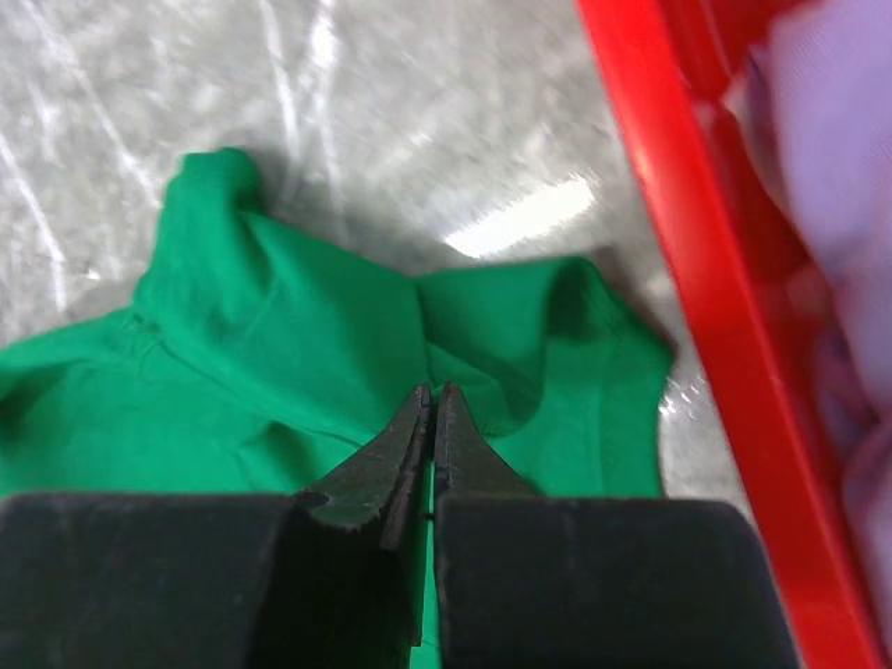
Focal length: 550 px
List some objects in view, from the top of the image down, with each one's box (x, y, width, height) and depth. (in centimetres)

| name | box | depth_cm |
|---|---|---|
| red plastic bin | [578, 0, 307, 669] | 10.3 |
| purple cloth | [755, 0, 137, 656] | 11.2 |
| green cloth | [0, 149, 670, 347] | 23.9 |

